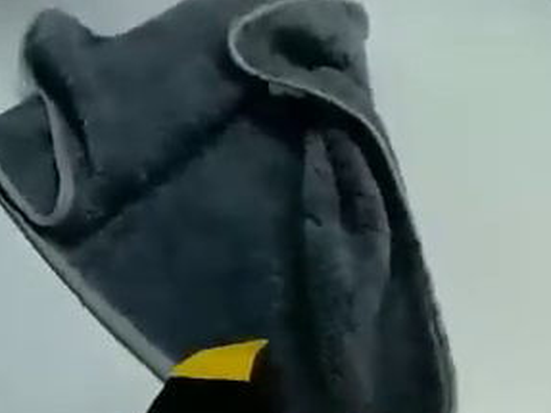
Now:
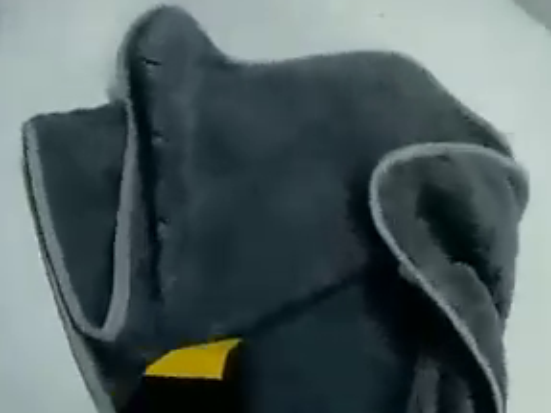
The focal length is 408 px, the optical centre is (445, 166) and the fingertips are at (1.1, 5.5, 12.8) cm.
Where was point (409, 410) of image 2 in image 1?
[307, 174]
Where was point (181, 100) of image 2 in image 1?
[76, 59]
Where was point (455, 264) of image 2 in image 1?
[313, 70]
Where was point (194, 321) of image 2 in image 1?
[124, 173]
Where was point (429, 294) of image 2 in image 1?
[297, 89]
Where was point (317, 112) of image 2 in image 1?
[180, 29]
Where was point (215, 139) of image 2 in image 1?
[108, 73]
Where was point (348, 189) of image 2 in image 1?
[216, 59]
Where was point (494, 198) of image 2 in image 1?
[329, 18]
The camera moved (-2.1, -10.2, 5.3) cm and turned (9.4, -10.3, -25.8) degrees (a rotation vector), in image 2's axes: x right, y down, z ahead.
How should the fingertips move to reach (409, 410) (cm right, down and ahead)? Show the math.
Same point in image 1: (307, 174)
Lens distortion: too large to triangulate
Estimated depth ≈ 16.9 cm
Right of the camera ≈ -1.7 cm
Down from the camera ≈ 11.6 cm
Offset = (right, down, depth) − fingertips = (-1.7, 11.6, 16.9) − (1.1, 5.5, 12.8) = (-2.8, 6.1, 4.1) cm
Between the fingers? no
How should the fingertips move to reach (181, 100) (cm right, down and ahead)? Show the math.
Same point in image 1: (76, 59)
Lens distortion: too large to triangulate
Estimated depth ≈ 18.4 cm
Right of the camera ≈ -14.2 cm
Down from the camera ≈ -3.5 cm
Offset = (right, down, depth) − fingertips = (-14.2, -3.5, 18.4) − (1.1, 5.5, 12.8) = (-15.3, -9.0, 5.6) cm
Between the fingers? no
